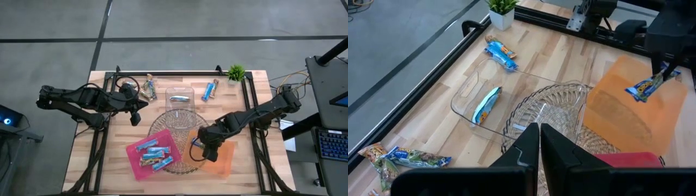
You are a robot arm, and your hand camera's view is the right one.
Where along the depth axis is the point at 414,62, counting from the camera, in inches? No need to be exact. 67 in
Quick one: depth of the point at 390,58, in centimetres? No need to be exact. 172 cm
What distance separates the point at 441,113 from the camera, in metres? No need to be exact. 0.45 m
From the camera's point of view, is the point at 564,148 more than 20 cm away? No
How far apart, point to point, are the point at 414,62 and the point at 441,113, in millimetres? 1556 mm
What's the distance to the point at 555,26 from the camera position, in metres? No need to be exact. 0.66 m
